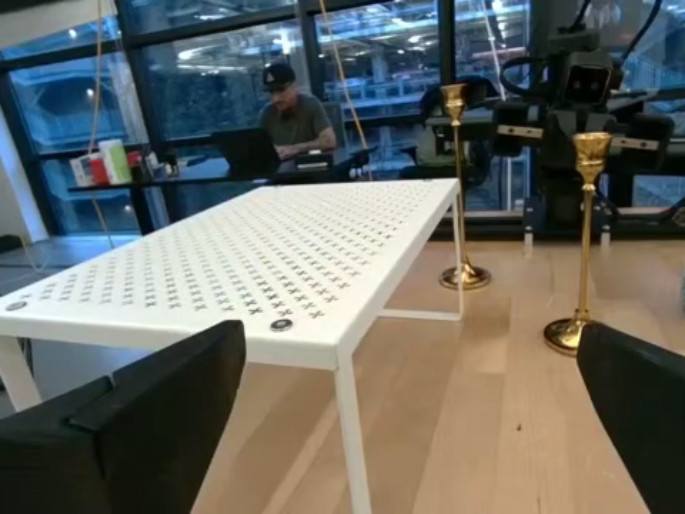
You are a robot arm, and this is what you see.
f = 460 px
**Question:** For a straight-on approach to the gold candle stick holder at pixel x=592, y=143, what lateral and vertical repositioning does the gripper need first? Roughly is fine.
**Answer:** Right: 8 inches, up: 1 inch

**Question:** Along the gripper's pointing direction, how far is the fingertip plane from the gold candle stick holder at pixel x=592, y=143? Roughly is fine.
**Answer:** Approx. 13 inches

